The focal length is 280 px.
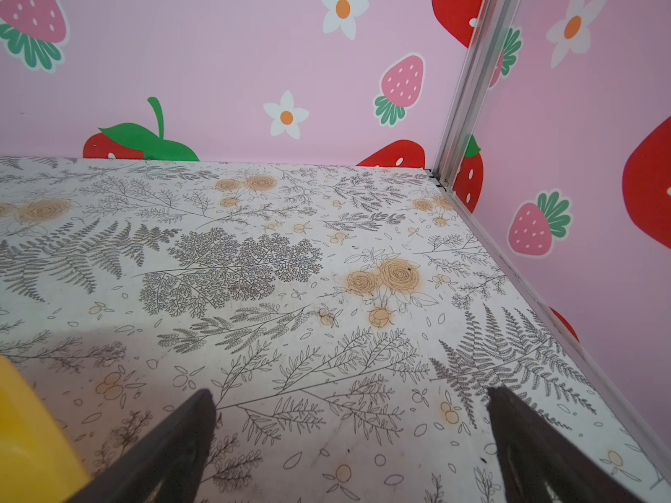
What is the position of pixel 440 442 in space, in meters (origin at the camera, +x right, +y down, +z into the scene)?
(0.067, 0.113, 0.176)

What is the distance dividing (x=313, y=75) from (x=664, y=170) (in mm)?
388

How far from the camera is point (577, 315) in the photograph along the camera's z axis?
28.1cm

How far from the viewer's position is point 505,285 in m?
0.282

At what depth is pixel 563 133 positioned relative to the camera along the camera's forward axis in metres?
0.288

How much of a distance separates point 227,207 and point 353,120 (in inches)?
9.23

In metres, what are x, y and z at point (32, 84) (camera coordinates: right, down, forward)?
(-0.369, -0.192, 0.364)

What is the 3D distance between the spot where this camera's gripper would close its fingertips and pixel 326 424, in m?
0.100

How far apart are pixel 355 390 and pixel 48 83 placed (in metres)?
0.493

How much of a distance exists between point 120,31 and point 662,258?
58.8 cm

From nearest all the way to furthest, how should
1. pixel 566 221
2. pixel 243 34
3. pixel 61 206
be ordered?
pixel 566 221, pixel 61 206, pixel 243 34

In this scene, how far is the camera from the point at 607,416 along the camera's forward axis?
0.195m

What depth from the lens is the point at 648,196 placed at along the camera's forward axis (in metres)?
0.217

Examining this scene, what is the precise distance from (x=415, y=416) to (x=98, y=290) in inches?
10.25

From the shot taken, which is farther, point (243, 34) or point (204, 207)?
point (243, 34)

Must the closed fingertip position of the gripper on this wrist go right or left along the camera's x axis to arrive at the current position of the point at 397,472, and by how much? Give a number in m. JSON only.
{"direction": "right", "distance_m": 0.032}

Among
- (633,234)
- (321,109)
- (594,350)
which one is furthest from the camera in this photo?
(321,109)

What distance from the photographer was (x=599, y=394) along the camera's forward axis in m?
0.207

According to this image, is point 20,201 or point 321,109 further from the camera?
point 321,109

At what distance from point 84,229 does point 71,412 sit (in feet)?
0.603

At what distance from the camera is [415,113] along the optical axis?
17.47 inches

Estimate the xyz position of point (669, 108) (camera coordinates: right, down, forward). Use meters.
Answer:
(0.262, -0.105, 0.202)

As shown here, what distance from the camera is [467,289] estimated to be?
273 millimetres

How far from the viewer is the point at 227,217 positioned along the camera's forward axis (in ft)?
1.060

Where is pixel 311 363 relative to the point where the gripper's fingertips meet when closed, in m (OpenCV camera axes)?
(-0.022, 0.028, 0.112)

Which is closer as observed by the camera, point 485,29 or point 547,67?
point 547,67

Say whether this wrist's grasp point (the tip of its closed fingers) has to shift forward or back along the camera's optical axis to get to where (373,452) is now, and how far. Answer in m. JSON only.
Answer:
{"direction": "forward", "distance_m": 0.075}
